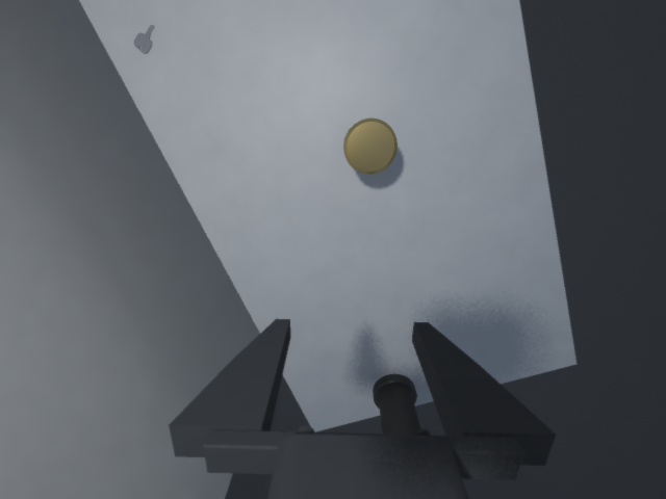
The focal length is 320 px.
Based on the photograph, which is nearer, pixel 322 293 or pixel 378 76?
pixel 378 76

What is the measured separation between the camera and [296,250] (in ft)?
1.854

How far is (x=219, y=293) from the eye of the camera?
908mm

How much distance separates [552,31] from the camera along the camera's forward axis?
3.715 feet

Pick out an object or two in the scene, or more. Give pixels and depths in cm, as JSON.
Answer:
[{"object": "can", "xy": [369, 146], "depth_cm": 38.5}, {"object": "key", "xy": [144, 41], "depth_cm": 45.7}]

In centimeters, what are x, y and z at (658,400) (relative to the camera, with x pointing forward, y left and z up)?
(168.5, -173.3, -80.7)

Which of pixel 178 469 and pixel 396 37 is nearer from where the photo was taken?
pixel 396 37

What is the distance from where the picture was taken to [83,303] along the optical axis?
1.688 ft

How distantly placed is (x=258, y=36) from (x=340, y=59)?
4.79 inches

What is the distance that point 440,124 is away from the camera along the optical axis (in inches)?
19.13

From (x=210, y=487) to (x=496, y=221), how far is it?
750 mm

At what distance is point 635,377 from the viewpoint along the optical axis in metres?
1.639

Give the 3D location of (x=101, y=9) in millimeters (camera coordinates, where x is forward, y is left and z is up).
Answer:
(448, 328, 340)

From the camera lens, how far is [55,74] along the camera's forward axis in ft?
2.020

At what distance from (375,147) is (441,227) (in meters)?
0.225

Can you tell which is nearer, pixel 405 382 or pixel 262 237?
pixel 262 237

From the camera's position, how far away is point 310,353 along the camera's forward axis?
2.108 feet

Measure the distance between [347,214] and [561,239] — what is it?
51.38 inches
